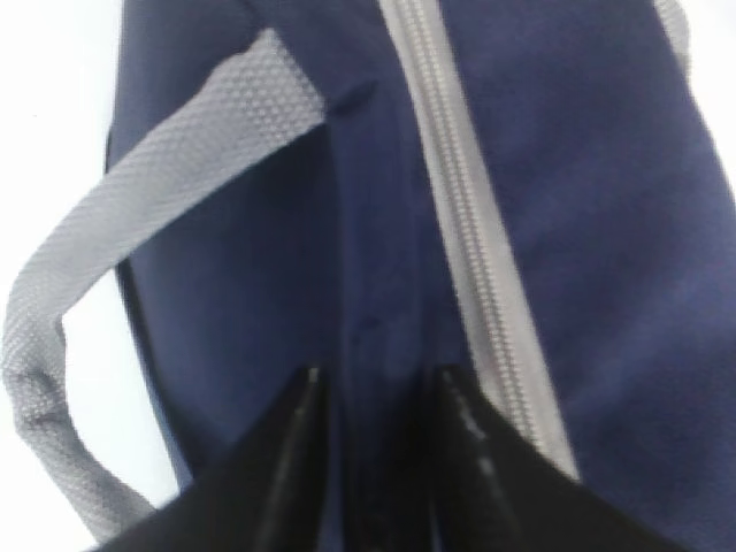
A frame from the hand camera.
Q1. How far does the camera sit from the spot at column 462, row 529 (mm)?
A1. 87 mm

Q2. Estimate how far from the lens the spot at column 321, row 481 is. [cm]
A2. 10.9 cm

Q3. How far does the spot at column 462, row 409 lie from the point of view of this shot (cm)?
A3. 9.5 cm

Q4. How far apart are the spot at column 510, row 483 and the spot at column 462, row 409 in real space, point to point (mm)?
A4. 21 mm

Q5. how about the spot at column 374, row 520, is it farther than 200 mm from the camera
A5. no

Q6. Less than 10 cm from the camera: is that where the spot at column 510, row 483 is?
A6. yes

